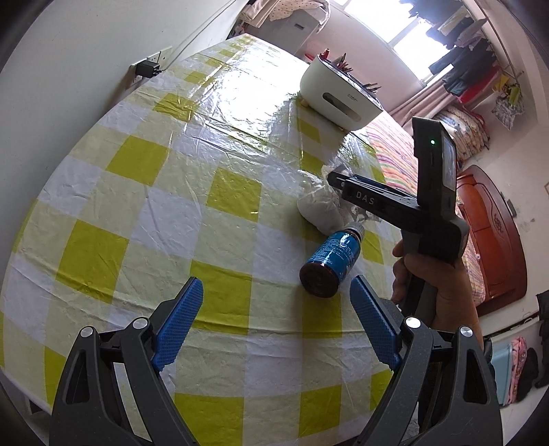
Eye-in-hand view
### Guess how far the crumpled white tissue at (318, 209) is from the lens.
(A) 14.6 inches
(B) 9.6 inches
(B)

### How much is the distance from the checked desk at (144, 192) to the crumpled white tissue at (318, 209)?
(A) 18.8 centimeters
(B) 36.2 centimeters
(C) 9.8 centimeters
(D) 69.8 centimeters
(A)

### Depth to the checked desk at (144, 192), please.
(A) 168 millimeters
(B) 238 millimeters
(A)

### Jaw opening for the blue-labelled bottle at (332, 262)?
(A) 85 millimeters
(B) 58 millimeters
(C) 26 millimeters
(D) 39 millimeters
(D)

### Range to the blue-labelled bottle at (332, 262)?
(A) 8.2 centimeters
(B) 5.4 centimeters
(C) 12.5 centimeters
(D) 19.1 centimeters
(D)

